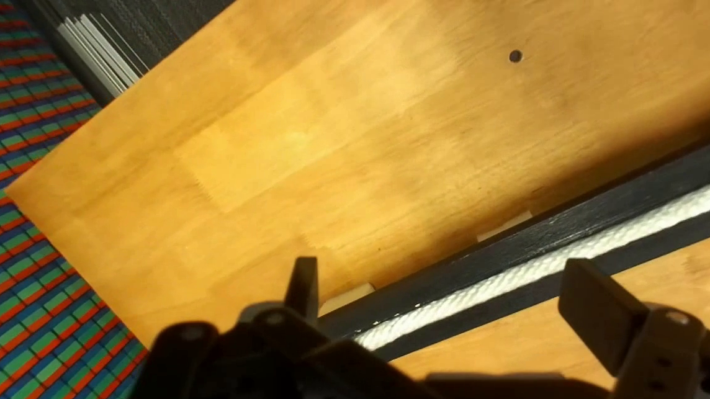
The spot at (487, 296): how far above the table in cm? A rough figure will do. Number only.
6
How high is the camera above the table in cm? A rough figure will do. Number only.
39
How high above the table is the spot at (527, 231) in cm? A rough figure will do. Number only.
6
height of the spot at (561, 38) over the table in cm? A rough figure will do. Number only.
0
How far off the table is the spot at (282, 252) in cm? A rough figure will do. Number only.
0
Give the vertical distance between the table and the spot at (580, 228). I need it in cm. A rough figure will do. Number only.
6
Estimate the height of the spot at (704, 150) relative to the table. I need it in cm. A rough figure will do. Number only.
5
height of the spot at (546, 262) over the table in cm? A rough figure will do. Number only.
6
